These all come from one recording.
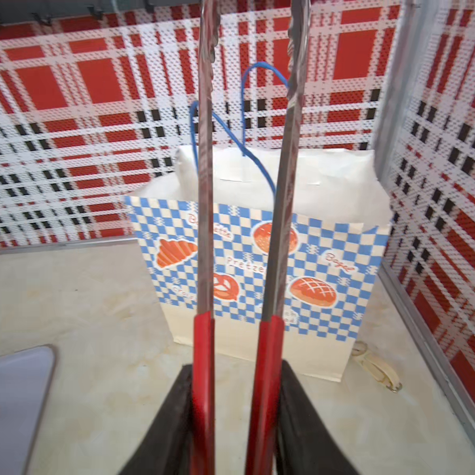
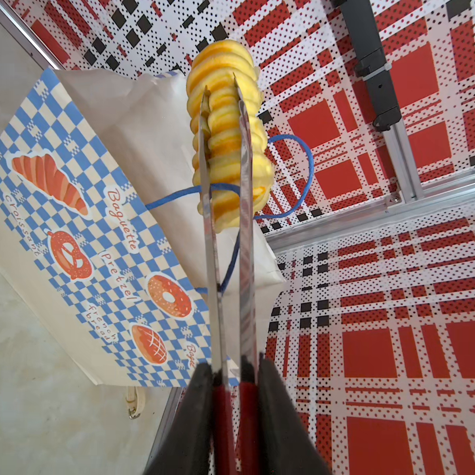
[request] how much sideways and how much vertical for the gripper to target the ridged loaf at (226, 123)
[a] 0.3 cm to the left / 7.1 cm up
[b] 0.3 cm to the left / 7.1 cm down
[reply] a
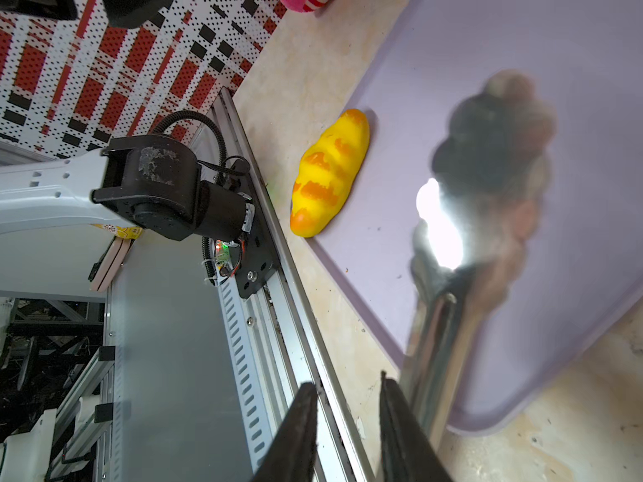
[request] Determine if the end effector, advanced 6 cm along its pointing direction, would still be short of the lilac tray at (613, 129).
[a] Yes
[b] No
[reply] a
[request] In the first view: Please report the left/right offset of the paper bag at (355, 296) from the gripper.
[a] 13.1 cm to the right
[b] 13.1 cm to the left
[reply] a
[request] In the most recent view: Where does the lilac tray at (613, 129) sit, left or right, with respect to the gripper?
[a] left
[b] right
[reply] b
